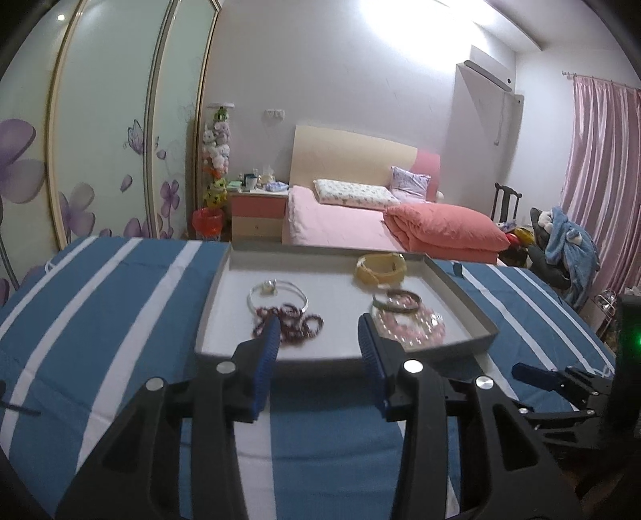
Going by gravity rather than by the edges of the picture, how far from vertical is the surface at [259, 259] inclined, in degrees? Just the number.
40
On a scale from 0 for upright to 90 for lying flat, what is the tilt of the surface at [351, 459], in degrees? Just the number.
90
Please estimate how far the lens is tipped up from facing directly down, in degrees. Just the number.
63
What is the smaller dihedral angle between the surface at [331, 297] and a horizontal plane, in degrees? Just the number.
0
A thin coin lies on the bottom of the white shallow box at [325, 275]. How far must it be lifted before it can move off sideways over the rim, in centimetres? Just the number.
3.1
